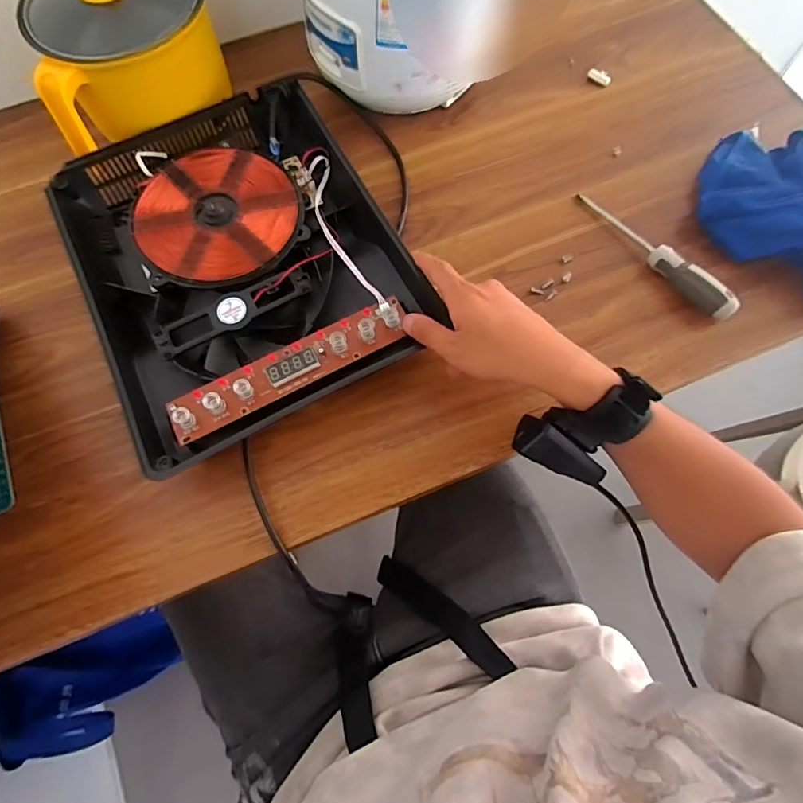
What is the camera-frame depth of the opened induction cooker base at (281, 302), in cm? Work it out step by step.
Edge pixels: (134, 446), (440, 299)
Physical span parallel to the image plane ≈ 32.5 cm
Span in the image = √((440 − 134)² + (446 − 299)²) = 339 px
Focal length ≈ 490 px
Distance from the camera = focal length × physical span / span in the image = 490 × 32.5 / 339 = 47.0 cm
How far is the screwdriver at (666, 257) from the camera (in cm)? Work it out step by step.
Edge pixels: (579, 193), (730, 318)
Physical span parallel to the image plane ≈ 19.0 cm
Span in the image = √((730 − 579)² + (318 − 193)²) = 196 px
Distance from the camera = focal length × physical span / span in the image = 490 × 19.0 / 196 = 47.5 cm
